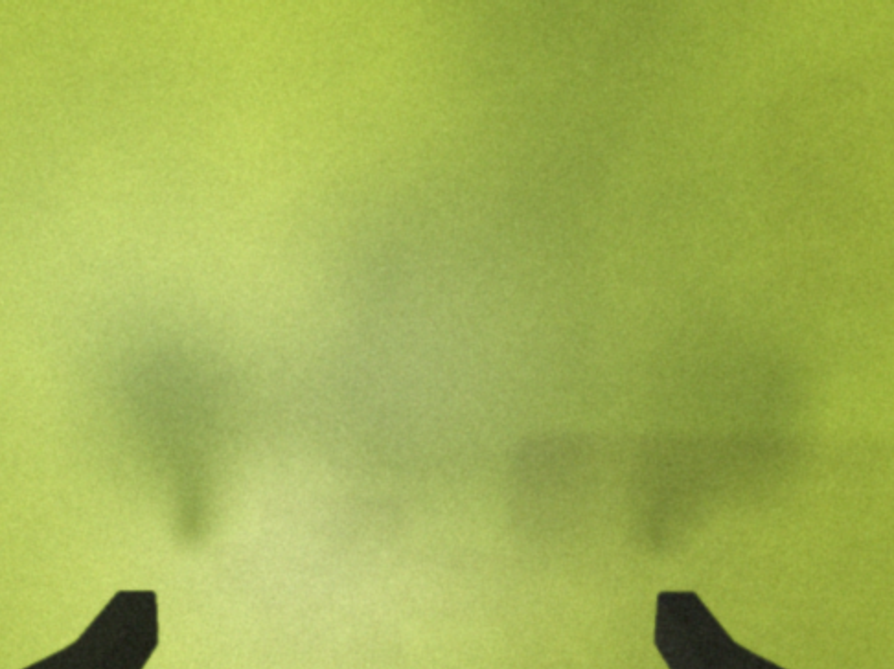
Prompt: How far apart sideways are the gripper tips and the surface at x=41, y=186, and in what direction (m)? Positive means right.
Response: -0.066

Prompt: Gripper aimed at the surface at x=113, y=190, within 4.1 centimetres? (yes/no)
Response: no

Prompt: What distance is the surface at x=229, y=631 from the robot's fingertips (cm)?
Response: 4.3

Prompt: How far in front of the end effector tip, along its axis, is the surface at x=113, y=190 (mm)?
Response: 22

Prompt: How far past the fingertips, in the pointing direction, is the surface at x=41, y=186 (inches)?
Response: 0.9

